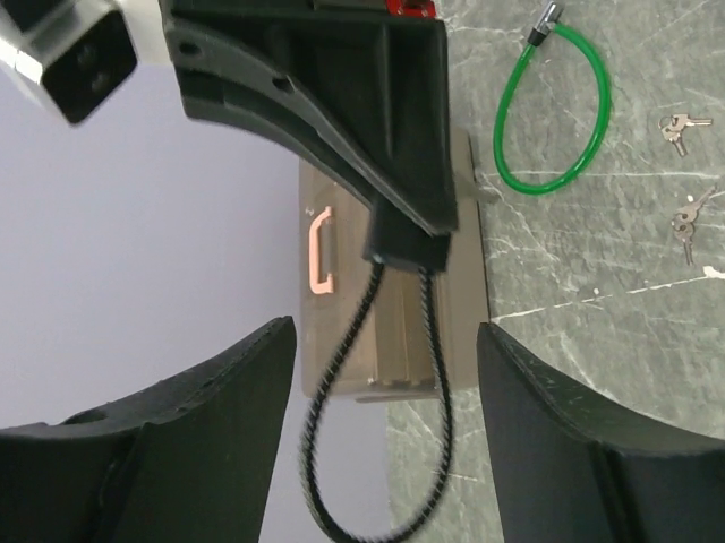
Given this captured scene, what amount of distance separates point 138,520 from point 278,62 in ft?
0.50

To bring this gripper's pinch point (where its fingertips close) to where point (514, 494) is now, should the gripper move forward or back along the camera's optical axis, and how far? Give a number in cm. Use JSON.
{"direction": "back", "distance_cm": 5.7}

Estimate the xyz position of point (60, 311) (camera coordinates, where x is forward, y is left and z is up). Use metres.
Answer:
(0.667, 0.389, -0.052)

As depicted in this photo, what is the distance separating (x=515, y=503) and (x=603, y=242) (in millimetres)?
538

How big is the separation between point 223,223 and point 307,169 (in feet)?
0.55

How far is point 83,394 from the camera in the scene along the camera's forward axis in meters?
0.66

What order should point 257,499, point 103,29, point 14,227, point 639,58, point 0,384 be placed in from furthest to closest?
point 14,227
point 0,384
point 639,58
point 103,29
point 257,499

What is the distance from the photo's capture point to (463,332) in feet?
2.14

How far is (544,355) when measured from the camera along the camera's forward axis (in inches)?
24.07

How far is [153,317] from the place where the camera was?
28.68 inches

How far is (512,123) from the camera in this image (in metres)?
0.70

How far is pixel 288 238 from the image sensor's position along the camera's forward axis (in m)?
0.87

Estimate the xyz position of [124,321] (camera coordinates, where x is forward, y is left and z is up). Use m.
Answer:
(0.707, 0.328, -0.070)

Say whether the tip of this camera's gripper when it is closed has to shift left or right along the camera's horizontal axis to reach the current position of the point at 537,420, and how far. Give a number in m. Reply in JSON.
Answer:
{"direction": "right", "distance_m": 0.021}

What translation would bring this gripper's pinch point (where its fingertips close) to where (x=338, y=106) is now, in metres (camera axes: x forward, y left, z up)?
(0.037, 0.016, 0.080)

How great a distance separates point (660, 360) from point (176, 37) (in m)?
0.52

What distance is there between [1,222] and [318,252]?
39.7cm

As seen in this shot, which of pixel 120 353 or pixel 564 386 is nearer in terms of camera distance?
pixel 564 386

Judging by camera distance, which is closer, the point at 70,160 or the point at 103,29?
the point at 103,29

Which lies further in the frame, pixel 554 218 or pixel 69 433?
pixel 554 218

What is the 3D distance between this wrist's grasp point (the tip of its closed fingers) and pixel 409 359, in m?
0.48

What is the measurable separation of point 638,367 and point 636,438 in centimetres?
52.4

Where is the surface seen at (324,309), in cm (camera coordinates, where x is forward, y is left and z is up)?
(68.3, 5.0, -5.2)

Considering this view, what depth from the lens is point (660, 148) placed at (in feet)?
1.67

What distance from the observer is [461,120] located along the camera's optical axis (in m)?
0.80

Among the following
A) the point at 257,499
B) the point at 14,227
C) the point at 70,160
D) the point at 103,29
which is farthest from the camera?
the point at 70,160

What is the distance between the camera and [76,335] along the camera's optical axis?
67.2cm
